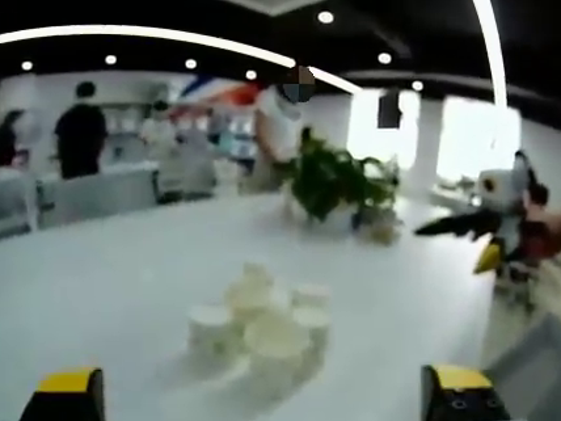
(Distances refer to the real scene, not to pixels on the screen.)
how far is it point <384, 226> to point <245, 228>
18.5 in

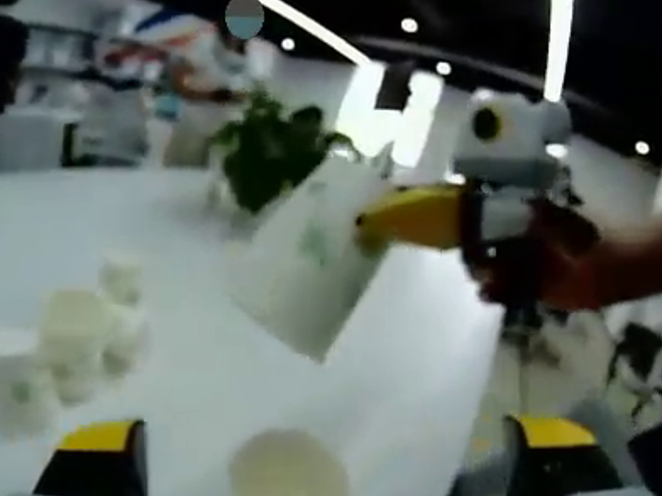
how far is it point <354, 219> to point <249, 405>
10.4 in

